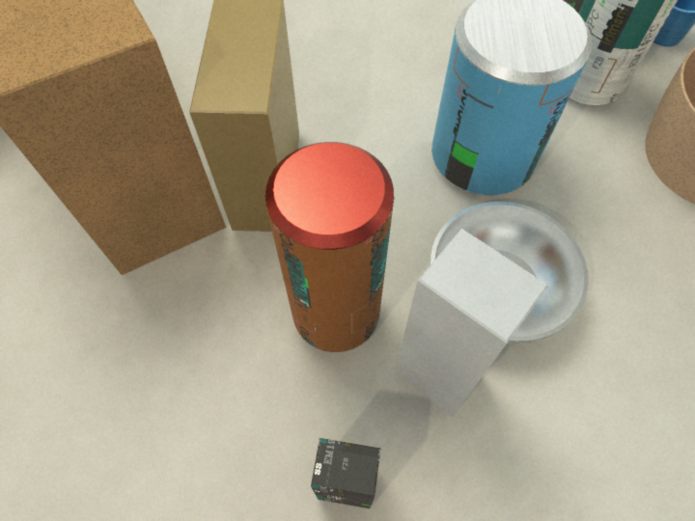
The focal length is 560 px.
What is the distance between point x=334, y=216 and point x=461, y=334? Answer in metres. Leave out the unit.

0.070

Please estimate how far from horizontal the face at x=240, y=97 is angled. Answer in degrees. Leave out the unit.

0

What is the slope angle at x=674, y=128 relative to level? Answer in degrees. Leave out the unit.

86

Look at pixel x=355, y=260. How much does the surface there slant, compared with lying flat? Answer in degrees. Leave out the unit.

90

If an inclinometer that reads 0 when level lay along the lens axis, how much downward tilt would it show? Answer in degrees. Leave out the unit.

62

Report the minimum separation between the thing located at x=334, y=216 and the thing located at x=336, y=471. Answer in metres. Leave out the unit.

0.060

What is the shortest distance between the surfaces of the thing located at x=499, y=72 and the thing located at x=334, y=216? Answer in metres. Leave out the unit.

0.096

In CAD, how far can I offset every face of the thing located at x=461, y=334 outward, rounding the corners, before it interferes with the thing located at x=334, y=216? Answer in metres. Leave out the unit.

0.024

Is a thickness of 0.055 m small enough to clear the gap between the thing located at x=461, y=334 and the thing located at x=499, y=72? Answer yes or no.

Yes

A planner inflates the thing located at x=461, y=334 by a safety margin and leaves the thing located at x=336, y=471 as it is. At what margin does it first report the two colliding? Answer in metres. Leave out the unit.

0.049

